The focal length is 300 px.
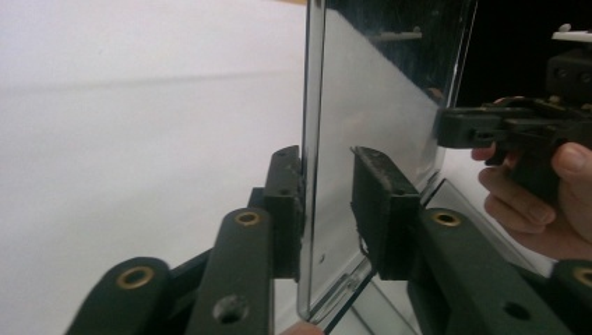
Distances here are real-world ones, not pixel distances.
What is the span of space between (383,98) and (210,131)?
119mm

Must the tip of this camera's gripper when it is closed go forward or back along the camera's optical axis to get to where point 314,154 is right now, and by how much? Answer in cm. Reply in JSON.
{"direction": "back", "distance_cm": 1.9}

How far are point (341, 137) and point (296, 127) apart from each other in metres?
0.159

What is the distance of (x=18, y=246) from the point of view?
115 mm

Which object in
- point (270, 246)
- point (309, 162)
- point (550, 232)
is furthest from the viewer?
point (550, 232)

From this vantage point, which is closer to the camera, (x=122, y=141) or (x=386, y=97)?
(x=386, y=97)

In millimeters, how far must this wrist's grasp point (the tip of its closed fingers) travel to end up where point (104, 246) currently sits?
100

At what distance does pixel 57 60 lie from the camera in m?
0.180

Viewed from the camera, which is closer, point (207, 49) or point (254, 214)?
point (254, 214)

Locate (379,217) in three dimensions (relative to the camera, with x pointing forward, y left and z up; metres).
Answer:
(0.082, -0.022, -0.013)

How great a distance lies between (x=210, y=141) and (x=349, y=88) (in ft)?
0.406

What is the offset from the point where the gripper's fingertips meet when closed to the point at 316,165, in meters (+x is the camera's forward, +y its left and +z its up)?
(-0.018, 0.004, 0.003)

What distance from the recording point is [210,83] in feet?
0.788

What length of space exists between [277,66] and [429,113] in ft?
0.566

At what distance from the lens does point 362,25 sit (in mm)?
99

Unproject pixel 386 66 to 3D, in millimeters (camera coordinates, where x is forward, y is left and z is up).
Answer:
(133, -40, 45)

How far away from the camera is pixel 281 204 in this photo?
79mm

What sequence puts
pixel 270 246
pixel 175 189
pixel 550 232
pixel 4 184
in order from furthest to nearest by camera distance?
pixel 550 232 → pixel 175 189 → pixel 4 184 → pixel 270 246

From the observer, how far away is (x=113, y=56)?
0.206m

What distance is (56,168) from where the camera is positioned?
14.0cm

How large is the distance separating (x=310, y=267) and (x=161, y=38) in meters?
0.232

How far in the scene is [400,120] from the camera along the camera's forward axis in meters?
0.169

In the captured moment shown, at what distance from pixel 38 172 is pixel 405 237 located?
15.6cm

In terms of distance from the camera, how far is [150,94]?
0.200 metres

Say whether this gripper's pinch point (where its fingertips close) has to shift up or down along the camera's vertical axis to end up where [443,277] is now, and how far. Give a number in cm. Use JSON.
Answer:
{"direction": "down", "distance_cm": 2.0}

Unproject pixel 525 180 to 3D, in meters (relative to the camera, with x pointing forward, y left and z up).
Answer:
(0.247, -0.188, -0.011)

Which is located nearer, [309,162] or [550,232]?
[309,162]
